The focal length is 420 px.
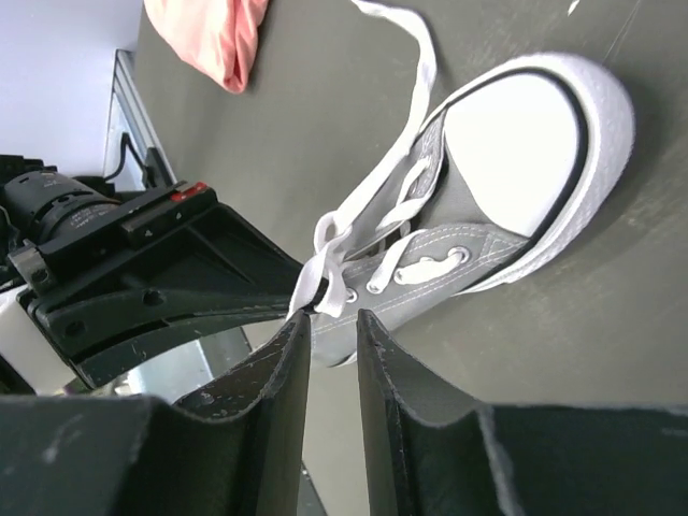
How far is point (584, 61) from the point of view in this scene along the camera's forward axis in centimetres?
15.4

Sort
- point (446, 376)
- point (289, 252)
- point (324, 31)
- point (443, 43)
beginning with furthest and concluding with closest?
1. point (289, 252)
2. point (324, 31)
3. point (446, 376)
4. point (443, 43)

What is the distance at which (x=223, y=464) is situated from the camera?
5.2 cm

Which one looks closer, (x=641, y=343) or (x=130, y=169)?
(x=641, y=343)

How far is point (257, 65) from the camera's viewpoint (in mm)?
375

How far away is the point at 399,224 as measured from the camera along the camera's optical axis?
0.209m

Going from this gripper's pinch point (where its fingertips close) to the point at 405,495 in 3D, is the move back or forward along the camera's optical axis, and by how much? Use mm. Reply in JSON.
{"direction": "back", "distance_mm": 85}

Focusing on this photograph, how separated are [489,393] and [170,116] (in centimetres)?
51.2

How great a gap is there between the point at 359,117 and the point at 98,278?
0.190 metres

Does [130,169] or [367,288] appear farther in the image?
[130,169]

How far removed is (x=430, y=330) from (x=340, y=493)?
0.203 metres

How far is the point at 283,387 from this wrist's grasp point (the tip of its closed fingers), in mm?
66

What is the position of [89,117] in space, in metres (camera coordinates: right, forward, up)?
(-0.455, 0.746, 0.258)

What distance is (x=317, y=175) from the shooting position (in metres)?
0.332

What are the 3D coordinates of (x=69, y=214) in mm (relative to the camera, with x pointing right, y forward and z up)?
(-144, 219, 25)

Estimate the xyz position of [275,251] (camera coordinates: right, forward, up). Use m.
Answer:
(-0.035, 0.216, 0.005)

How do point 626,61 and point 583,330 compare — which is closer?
point 626,61

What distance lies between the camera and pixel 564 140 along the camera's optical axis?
15.0 cm

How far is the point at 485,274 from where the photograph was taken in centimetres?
19.3

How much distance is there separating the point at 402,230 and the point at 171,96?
0.456 metres

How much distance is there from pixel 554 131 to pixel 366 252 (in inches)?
4.10

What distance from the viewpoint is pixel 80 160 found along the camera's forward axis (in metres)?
0.800

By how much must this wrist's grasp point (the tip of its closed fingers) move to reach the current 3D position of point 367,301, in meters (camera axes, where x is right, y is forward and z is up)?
(0.016, 0.074, -0.001)

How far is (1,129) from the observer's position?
68.9 centimetres

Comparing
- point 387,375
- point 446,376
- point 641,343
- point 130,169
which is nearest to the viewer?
point 387,375

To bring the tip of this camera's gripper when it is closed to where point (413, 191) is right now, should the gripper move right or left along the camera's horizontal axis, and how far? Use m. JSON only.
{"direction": "right", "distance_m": 0.038}

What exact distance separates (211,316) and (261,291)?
2.7 centimetres
